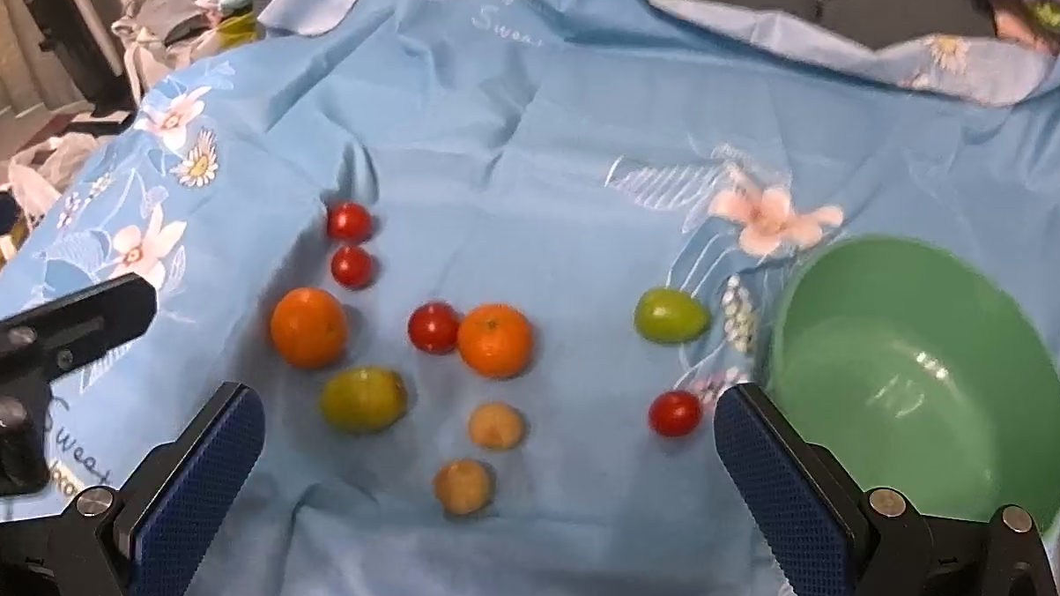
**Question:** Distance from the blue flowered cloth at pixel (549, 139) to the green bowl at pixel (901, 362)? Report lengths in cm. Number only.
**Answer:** 31.2

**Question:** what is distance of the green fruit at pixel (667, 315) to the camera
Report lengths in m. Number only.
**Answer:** 0.293

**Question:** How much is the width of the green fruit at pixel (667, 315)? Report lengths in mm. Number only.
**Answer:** 32

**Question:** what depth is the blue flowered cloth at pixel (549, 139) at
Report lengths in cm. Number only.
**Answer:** 43.0

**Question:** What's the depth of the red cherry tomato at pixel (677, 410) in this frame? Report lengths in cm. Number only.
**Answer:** 25.1

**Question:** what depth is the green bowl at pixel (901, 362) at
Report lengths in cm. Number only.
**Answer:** 26.2

